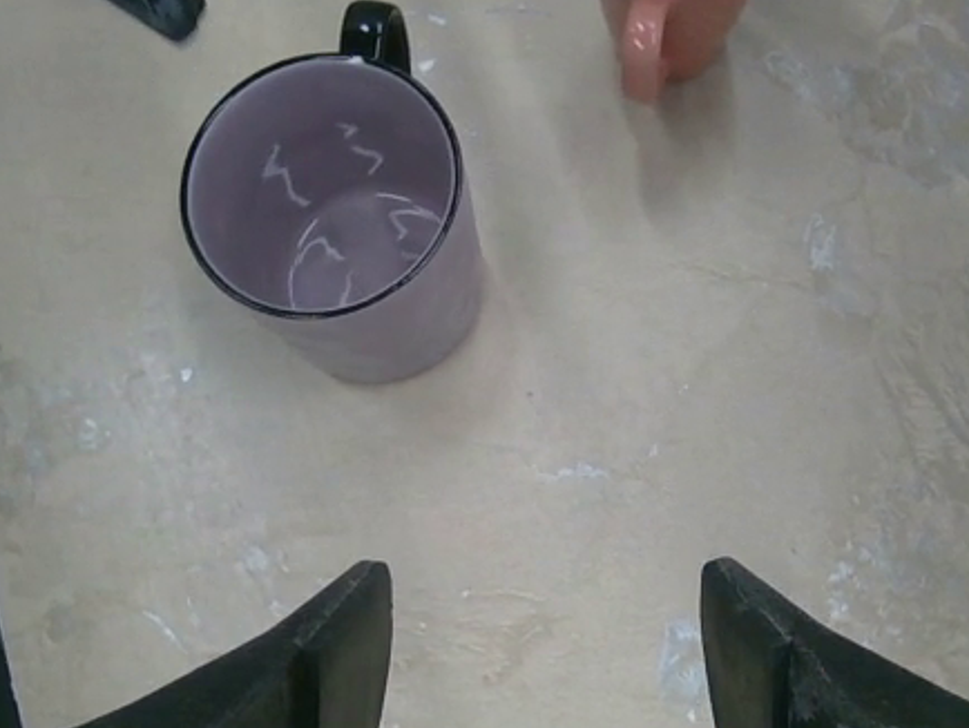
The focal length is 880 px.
Operator: If the wrist turned the camera toward the cup, would it be turning right or left?
Robot: Left.
Operator: In a NumPy image array indexed as img[row, col] with row 0 at the top, is the row index of the handle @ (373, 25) larger than that of the cup?
Robot: No.
Operator: Would the centre of the photo get closer to the cup if the cup were nudged slightly rightward?
Robot: Yes.
